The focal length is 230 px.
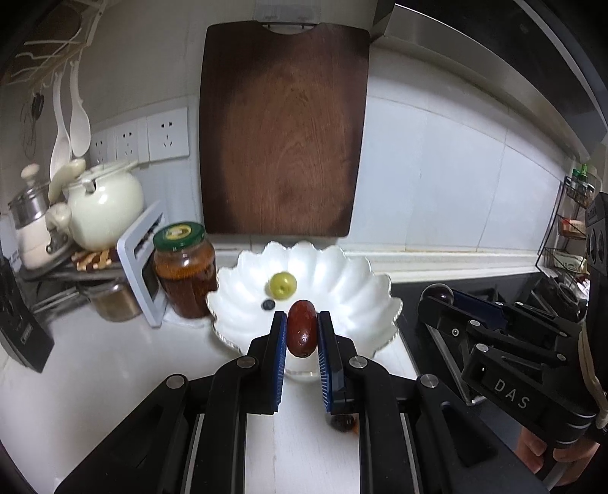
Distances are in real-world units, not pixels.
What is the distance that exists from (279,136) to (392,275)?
0.37 meters

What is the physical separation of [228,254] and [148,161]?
252 mm

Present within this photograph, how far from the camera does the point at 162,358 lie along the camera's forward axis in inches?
11.19

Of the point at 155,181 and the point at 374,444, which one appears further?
the point at 155,181

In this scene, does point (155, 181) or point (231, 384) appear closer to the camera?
point (231, 384)

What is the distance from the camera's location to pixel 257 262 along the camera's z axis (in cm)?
41.8

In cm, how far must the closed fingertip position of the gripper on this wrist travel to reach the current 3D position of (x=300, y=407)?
19.1

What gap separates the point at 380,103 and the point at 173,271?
1.422 feet

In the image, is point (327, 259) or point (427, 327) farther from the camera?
point (327, 259)

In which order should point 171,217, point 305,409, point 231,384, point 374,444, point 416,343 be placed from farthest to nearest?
1. point 171,217
2. point 416,343
3. point 305,409
4. point 231,384
5. point 374,444

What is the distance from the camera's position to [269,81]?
0.916ft

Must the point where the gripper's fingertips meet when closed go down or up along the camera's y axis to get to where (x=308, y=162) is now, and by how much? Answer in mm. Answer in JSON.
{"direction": "up", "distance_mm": 189}

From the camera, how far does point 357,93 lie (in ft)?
0.97

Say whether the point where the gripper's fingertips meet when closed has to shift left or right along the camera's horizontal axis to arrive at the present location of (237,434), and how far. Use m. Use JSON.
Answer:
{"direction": "left", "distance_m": 0.017}

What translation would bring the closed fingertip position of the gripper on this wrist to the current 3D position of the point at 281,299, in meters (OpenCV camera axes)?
(-0.032, 0.035, 0.263)

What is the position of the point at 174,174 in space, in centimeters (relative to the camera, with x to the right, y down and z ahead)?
(-23.6, -15.6, 36.9)

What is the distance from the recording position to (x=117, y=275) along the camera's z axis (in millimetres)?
255

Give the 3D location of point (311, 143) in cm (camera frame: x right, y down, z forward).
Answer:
(1.7, -18.2, 33.8)

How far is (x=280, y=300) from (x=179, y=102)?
39.7 cm

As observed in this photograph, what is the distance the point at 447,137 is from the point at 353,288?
0.36m

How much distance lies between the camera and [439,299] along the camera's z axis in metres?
0.14

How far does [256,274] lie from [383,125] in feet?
1.16

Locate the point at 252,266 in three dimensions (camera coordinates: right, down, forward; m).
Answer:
(-0.087, 0.015, 0.410)

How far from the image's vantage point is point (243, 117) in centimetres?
30.8

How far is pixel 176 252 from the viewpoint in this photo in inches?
11.35

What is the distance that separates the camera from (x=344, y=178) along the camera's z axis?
370mm

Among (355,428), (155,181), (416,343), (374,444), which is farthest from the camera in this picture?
(155,181)
